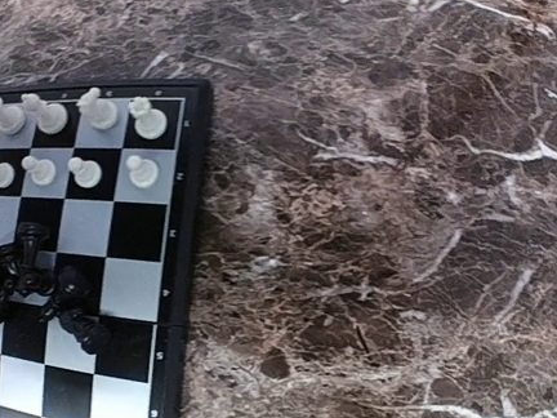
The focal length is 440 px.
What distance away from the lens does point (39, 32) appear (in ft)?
0.932

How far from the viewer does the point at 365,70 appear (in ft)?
0.887

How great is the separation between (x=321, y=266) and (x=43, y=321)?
159mm

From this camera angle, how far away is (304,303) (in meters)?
0.237

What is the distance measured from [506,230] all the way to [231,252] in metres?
0.166

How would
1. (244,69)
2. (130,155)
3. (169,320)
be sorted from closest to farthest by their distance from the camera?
(169,320), (130,155), (244,69)

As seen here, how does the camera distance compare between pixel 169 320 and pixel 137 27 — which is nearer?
pixel 169 320

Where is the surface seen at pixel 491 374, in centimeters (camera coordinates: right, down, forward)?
(12.7, 9.3, 22.6)

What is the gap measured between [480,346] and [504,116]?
0.146m

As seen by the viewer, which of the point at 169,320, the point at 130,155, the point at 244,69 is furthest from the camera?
the point at 244,69

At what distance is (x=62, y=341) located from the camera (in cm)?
21.5

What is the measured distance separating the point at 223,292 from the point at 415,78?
0.179 meters

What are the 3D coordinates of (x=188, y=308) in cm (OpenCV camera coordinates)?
(-4.9, 5.5, 23.6)

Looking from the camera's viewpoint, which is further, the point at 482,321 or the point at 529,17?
the point at 529,17

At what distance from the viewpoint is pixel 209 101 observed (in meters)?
0.253

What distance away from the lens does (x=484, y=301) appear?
0.775ft

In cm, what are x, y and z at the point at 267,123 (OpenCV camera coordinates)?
(-0.6, -5.1, 26.2)

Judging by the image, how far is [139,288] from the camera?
0.223 m

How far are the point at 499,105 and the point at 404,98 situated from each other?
0.223 ft

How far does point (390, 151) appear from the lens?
0.257 meters

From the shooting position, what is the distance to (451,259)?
0.242 metres

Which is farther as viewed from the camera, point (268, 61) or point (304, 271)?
point (268, 61)

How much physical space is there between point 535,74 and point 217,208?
0.241 m
